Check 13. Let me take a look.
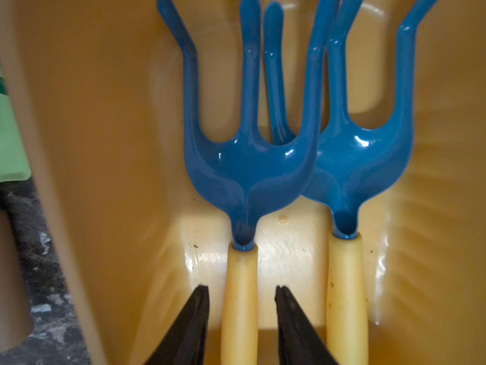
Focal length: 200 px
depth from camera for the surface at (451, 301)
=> approximately 0.10m
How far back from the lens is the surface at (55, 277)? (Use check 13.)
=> approximately 0.13m
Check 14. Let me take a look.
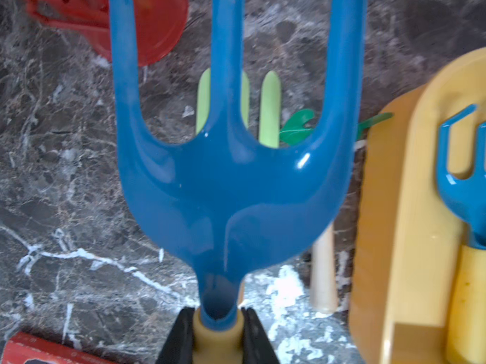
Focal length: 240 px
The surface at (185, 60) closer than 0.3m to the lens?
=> yes
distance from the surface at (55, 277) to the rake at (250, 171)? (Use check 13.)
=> approximately 0.15m
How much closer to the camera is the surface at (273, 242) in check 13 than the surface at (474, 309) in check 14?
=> 0.08m
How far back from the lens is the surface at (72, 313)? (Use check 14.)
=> approximately 0.21m
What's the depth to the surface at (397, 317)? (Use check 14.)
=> approximately 0.23m
